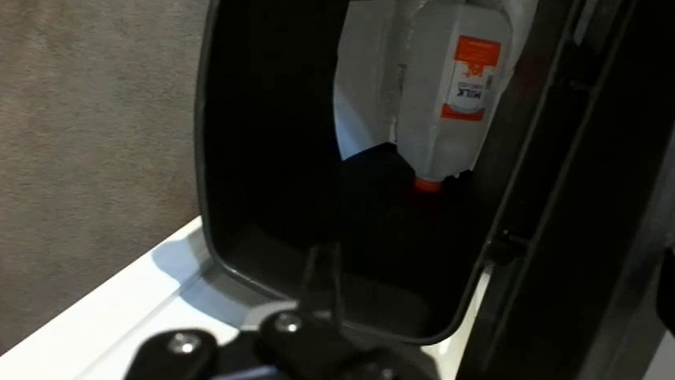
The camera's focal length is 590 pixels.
I'd like the distance from the camera to the spot at column 491, row 98. A rough figure will do. Don't use digits.
Seventy-five centimetres.
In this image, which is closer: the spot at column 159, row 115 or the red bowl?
Not in the image.
The spot at column 148, row 235 vs the milk jug: is the first one farther from the camera? Yes or no?
Yes.
So how far is the spot at column 304, row 57 from the spot at column 82, row 258? A rough figure will do. Don't use digits.
Eighty-six centimetres.
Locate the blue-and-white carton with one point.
Not in the image.
